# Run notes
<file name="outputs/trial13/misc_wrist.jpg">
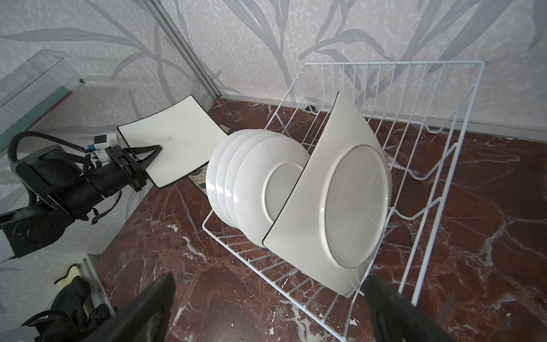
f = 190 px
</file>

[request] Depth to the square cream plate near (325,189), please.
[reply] 22.1cm
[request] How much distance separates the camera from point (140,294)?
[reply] 7.7cm
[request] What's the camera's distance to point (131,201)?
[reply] 72.2cm
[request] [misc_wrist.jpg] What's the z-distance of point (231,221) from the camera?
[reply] 35.6cm
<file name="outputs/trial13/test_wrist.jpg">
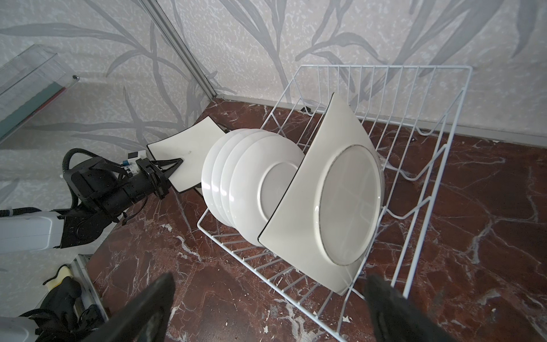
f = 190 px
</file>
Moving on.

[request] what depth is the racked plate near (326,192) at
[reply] 23.4cm
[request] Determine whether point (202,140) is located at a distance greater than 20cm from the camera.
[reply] Yes
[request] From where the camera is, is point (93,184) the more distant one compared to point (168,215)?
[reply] No
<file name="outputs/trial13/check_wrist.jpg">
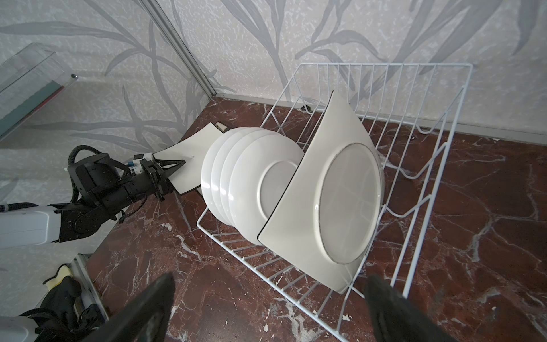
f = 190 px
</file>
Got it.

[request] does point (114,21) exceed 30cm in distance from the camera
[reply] Yes
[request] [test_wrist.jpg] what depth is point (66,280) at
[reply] 56.0cm
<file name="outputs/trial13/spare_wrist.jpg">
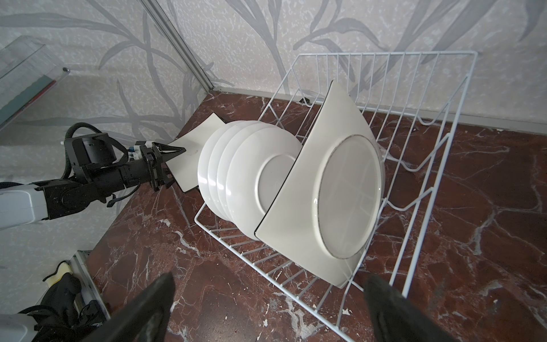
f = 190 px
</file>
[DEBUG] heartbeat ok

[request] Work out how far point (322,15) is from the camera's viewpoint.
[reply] 39.8cm
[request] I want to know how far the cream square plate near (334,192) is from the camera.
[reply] 23.7cm
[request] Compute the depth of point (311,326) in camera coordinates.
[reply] 32.3cm
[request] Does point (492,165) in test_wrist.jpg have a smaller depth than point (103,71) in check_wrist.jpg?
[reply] Yes
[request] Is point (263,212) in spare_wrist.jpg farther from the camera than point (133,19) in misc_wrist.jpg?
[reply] No
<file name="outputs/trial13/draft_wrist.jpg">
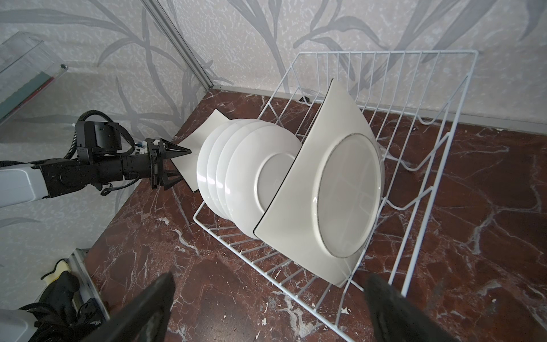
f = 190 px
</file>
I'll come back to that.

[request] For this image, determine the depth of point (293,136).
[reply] 37.8cm
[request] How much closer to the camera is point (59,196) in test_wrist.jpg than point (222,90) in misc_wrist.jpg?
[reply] 26.2cm
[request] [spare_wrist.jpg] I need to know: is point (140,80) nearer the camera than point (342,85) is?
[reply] No
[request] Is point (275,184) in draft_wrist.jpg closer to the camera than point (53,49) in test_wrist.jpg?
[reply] Yes
